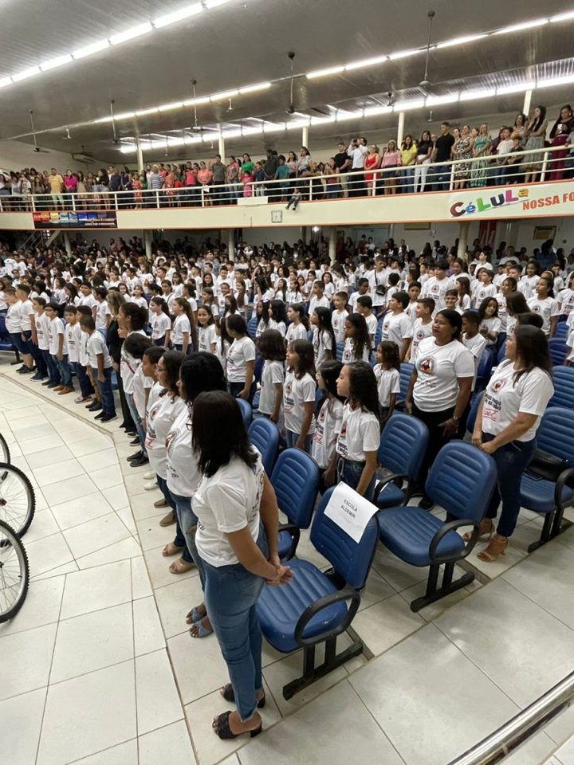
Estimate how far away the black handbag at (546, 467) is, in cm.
298.0
